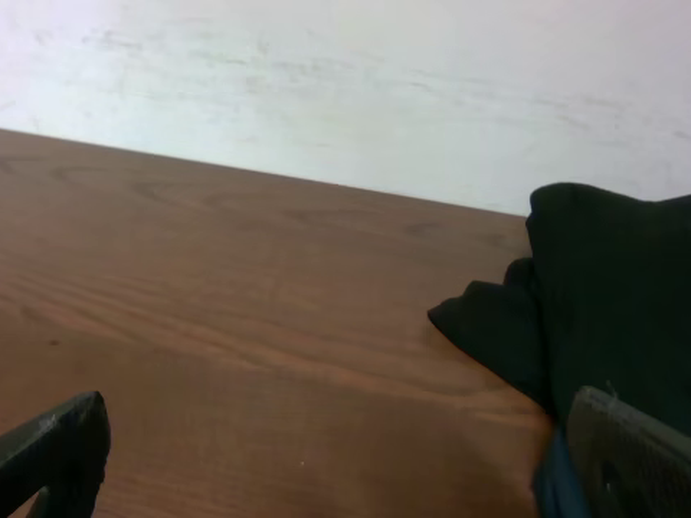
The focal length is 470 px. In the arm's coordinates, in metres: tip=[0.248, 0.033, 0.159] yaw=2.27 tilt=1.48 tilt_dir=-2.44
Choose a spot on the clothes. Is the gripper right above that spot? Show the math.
Clothes: pixel (684, 311)
Going straight down, the gripper lands: below the image
Error right in the image: about 0.274 m
Error up in the image: about 0.225 m
Image right, in the arm's axes = (cos(yaw), sin(yaw)) = (cos(2.27), sin(2.27)) = (-0.644, 0.765)
Image up, in the arm's axes = (-sin(yaw), cos(yaw)) = (-0.765, -0.644)
Move = error right * image right + error up * image up = 0.274 * (-0.644, 0.765) + 0.225 * (-0.765, -0.644) = (-0.349, 0.065) m
Goal = tip + move = (0.248, 0.033) + (-0.349, 0.065) = (-0.101, 0.098) m
Length of the move = sqrt((-0.349)^2 + 0.065^2) = 0.355 m
Lined up (within 0.02 m)? 0.355 >= 0.02, so no
